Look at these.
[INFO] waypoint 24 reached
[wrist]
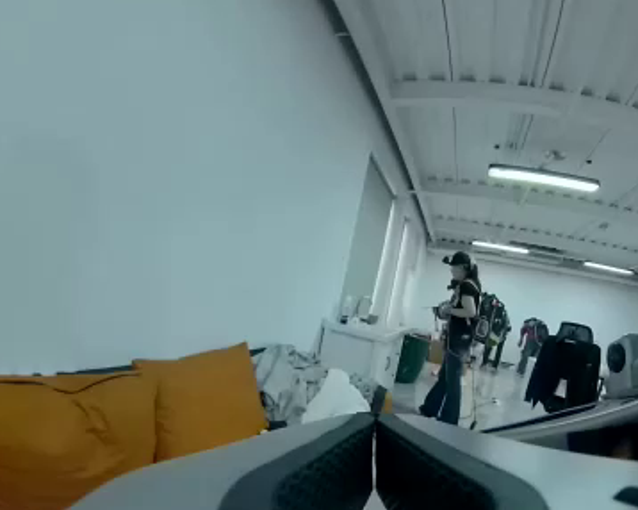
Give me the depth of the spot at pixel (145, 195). 788 mm.
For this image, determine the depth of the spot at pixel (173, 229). 894 mm.
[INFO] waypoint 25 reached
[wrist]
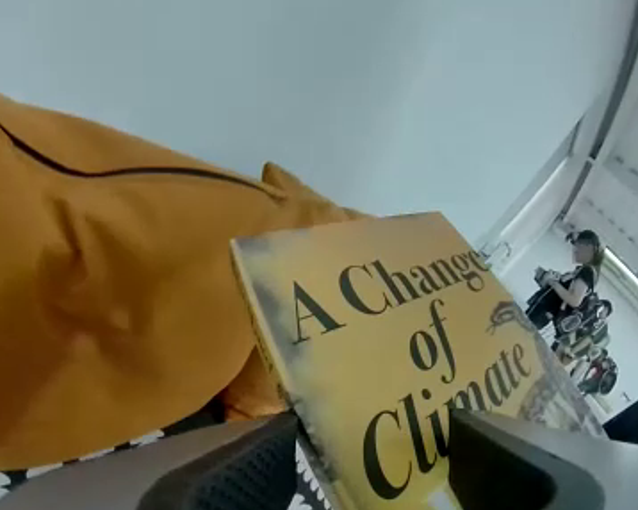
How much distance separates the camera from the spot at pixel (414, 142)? 555 mm.
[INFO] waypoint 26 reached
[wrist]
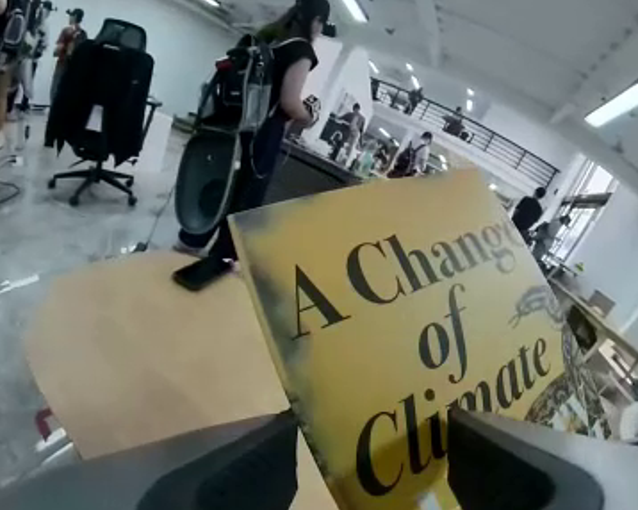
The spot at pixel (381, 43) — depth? 3419 mm.
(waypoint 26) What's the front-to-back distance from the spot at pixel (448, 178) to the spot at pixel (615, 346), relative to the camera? 1684 mm.
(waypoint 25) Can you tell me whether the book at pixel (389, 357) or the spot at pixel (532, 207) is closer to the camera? The book at pixel (389, 357).
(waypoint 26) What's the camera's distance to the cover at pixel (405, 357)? 90 mm.
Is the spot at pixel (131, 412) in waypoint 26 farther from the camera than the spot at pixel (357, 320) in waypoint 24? No.
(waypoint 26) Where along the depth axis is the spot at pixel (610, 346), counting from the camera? 1847 mm.
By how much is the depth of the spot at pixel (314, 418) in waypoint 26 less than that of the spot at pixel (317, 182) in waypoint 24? 1594 mm.
